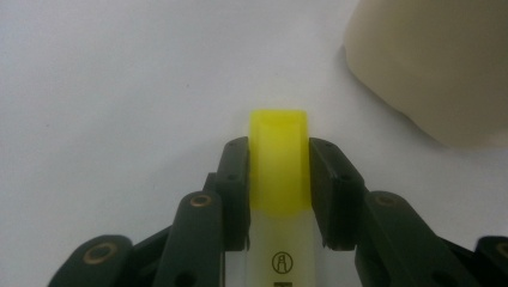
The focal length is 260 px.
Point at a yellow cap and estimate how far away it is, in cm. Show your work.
Pixel: (277, 138)
Edge pixels: (278, 110), (280, 215)
Size in the image = √((280 - 278)² + (215 - 110)²) = 105 px
True size ≈ 3.5 cm
Depth = focal length × true size / size in the image = 260 × 3.5 / 105 = 8.7 cm
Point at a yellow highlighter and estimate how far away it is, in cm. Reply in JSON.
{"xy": [280, 250], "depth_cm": 8.1}
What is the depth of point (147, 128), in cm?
11.4
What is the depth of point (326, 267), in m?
0.10
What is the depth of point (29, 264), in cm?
9.9
